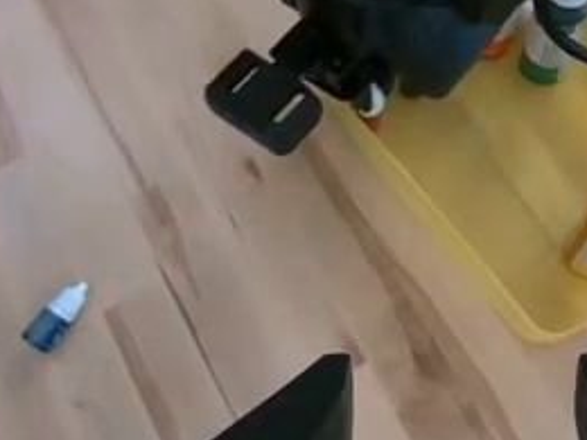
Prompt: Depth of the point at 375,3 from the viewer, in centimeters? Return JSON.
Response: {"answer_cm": 32.2}

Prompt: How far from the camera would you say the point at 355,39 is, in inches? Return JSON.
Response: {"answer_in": 14.5}

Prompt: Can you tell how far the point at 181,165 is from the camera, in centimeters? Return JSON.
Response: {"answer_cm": 52.1}

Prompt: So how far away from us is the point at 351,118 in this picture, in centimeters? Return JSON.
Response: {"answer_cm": 49.5}

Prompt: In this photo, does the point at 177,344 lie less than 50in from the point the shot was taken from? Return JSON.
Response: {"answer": true}

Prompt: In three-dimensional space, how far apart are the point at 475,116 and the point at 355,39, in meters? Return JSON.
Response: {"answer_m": 0.168}

